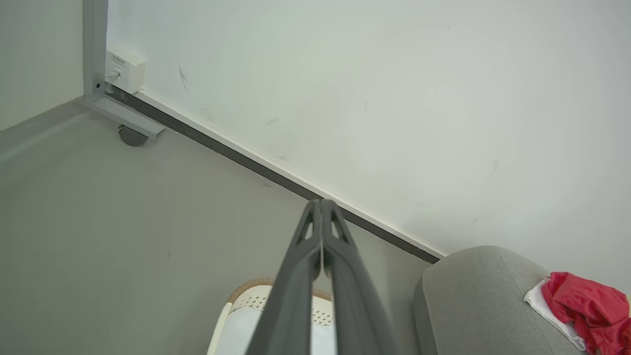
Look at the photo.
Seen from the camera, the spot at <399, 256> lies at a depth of 903 mm.
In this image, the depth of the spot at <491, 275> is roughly 542 mm.
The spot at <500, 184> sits 731 mm from the camera.
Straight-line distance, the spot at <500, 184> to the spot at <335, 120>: 549 mm.
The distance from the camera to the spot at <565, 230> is 801 mm.
